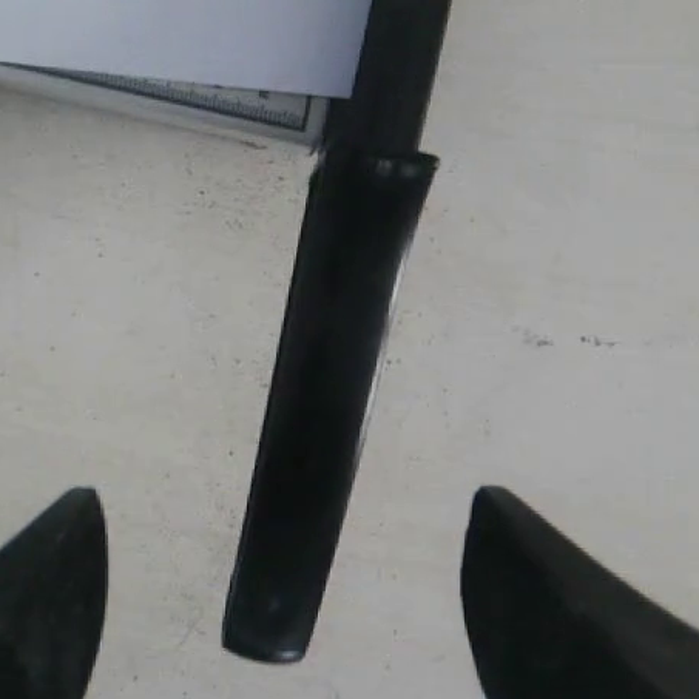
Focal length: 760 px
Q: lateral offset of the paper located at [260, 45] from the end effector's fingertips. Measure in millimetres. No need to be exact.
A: 5 to the left
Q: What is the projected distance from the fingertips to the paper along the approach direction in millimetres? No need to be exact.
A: 70
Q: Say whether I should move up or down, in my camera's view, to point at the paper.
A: up
